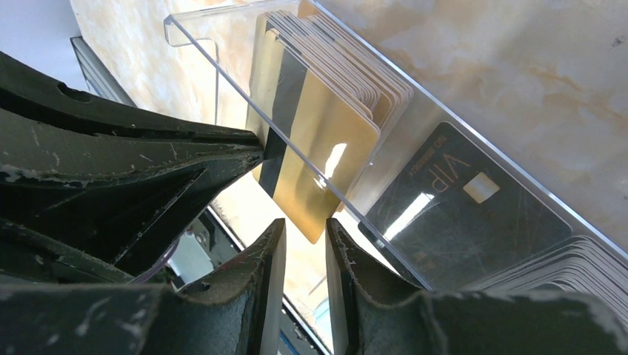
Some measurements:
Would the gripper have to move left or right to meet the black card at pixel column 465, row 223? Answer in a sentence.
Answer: For alignment with the black card at pixel column 465, row 223, the direction of travel is right.
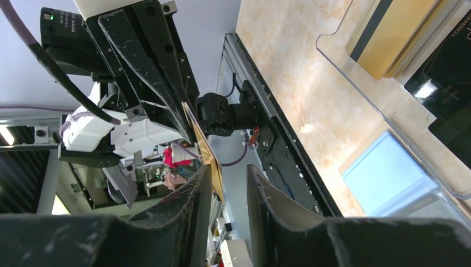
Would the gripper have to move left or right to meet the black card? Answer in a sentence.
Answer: For alignment with the black card, the direction of travel is right.
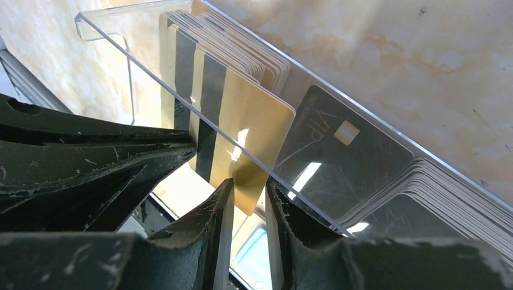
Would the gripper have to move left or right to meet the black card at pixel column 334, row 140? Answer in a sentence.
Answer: For alignment with the black card at pixel column 334, row 140, the direction of travel is right.
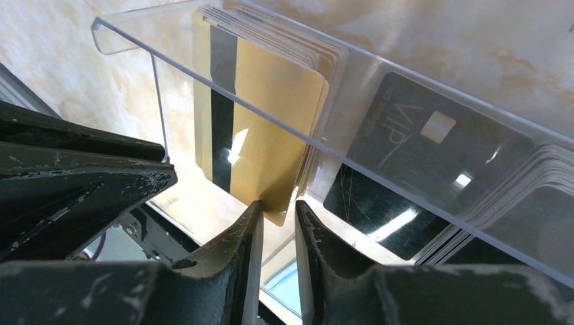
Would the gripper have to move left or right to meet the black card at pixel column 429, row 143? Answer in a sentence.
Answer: For alignment with the black card at pixel column 429, row 143, the direction of travel is right.
